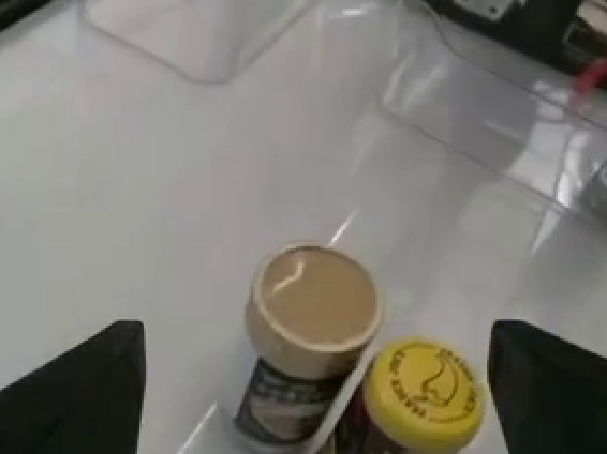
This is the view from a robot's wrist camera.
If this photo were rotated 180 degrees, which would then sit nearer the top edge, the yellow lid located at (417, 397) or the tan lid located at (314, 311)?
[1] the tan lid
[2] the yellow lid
[2] the yellow lid

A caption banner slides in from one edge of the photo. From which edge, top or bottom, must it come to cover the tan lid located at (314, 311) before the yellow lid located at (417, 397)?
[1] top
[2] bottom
[1] top

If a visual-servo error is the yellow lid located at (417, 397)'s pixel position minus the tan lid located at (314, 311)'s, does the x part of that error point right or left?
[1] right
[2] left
[1] right

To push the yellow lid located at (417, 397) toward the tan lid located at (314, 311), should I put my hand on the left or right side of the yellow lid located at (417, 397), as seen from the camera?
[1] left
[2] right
[2] right

